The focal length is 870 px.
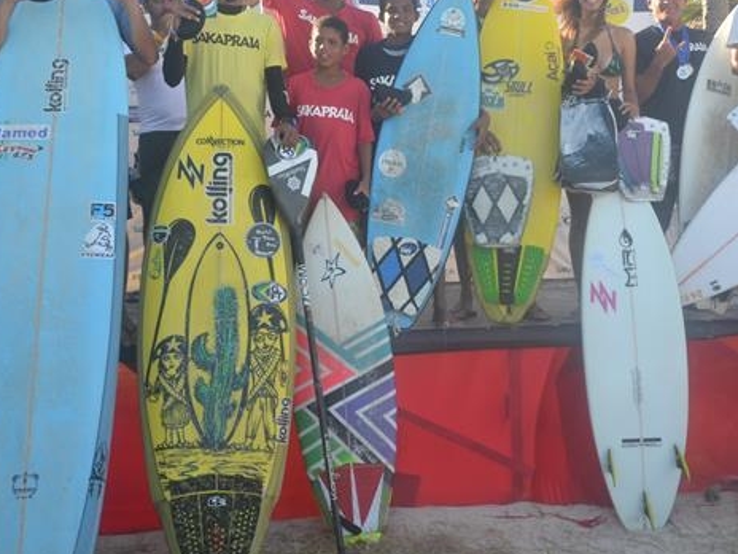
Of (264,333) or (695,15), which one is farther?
(695,15)

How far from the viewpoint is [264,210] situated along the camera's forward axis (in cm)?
317

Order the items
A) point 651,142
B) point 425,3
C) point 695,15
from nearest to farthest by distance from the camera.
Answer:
1. point 651,142
2. point 425,3
3. point 695,15

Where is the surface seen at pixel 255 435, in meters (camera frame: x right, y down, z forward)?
(-0.37, 0.53, 2.97)

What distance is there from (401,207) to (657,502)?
1536 mm

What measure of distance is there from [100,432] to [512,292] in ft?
5.79

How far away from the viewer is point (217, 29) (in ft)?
10.8

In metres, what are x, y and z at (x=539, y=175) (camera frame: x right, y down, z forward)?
(0.75, -0.45, 3.76)

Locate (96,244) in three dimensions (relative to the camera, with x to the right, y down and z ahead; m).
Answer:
(-0.86, -0.11, 2.87)

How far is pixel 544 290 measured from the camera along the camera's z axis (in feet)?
15.6

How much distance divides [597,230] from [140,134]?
1.90 m

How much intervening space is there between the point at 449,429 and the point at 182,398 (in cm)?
102

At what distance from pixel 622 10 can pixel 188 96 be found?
12.9ft

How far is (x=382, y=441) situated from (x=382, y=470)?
0.10 meters

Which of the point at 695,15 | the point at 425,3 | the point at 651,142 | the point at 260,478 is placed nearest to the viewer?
the point at 260,478

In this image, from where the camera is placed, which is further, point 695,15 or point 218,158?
point 695,15

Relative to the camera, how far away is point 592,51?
3.60m

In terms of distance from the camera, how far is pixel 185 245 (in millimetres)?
3121

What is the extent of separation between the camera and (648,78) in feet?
12.8

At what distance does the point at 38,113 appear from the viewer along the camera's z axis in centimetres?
304

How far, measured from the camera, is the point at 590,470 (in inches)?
133

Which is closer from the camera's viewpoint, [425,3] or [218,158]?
[218,158]

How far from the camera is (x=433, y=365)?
332 cm
